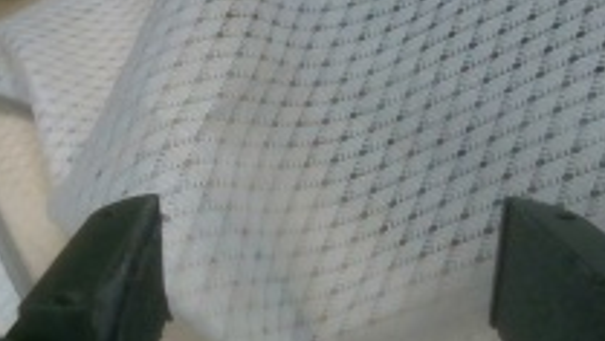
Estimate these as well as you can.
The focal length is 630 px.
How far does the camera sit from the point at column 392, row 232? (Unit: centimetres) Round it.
16
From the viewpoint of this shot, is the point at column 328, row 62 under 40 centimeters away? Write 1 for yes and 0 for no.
1
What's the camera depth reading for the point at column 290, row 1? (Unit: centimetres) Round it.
17
